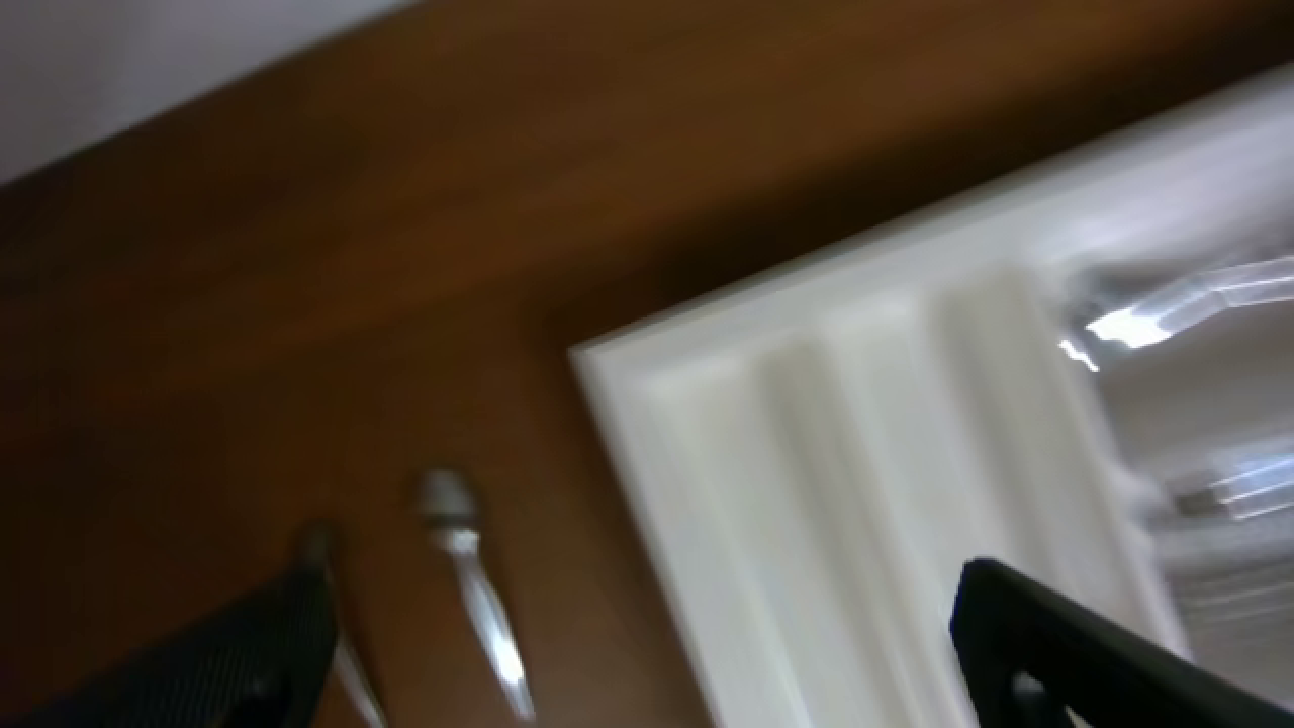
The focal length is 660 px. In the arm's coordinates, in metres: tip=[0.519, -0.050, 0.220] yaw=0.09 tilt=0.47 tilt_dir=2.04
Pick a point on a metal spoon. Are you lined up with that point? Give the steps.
Metal spoon: pixel (447, 504)
Where the gripper would land: (732, 426)
Error right in the picture ≈ -0.149 m
Error up in the picture ≈ -0.046 m
Picture right, in the arm's axes = (cos(yaw), sin(yaw)) = (cos(0.09), sin(0.09)) = (0.996, 0.090)
Picture up, in the arm's axes = (-sin(yaw), cos(yaw)) = (-0.090, 0.996)
Move = error right · picture right + error up · picture up = -0.149 · (0.996, 0.090) + (-0.046) · (-0.090, 0.996) = (-0.144, -0.059) m
Goal = tip + move = (0.519, -0.050) + (-0.144, -0.059) = (0.375, -0.109) m
Distance to move = √((-0.144)² + (-0.059)²) = 0.156 m
Lined up (within 0.02 m)? 0.156 ≥ 0.02, so no
